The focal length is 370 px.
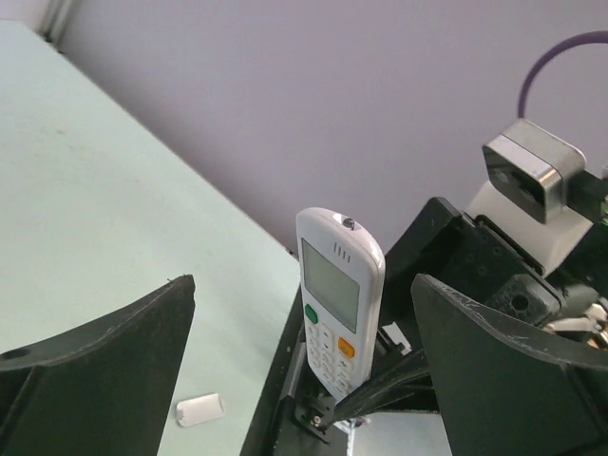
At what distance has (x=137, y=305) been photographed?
0.357 ft

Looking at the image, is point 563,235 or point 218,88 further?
point 218,88

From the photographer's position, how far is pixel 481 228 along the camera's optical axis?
0.21 meters

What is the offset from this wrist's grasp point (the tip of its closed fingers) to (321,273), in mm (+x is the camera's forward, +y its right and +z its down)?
(24, 8, 2)

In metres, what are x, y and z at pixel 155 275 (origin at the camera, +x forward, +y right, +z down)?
(0.514, -0.211, 0.062)

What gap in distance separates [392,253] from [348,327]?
0.08 m

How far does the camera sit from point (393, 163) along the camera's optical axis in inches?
28.82

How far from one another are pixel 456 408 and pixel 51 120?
67.6cm

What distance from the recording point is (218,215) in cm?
71.1

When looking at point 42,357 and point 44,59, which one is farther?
point 44,59

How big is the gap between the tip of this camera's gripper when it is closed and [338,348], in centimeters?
6.9

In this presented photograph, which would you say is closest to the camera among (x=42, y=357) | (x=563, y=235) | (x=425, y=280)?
(x=42, y=357)

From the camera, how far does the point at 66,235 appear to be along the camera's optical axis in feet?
1.50

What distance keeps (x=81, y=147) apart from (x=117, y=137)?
0.284 ft

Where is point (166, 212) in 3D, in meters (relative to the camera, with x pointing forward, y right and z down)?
(0.612, -0.233, -0.031)

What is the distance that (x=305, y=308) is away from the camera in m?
0.21

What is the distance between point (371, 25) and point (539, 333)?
660mm

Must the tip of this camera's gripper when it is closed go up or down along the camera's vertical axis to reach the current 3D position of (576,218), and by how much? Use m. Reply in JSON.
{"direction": "up", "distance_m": 0.024}

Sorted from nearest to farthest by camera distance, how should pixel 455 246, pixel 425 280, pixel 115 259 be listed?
1. pixel 425 280
2. pixel 455 246
3. pixel 115 259

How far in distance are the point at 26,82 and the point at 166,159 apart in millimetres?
238

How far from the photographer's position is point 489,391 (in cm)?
8.3

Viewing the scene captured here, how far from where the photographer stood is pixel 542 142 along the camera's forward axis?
0.18 m

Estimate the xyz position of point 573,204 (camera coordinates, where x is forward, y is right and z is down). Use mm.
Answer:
(183, 133, -13)

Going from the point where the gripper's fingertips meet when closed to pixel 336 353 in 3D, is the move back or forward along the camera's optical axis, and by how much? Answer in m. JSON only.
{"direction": "forward", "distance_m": 0.057}

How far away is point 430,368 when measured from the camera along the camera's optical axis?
4.83 inches

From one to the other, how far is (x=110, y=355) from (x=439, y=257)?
0.20 metres

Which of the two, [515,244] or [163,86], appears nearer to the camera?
[515,244]
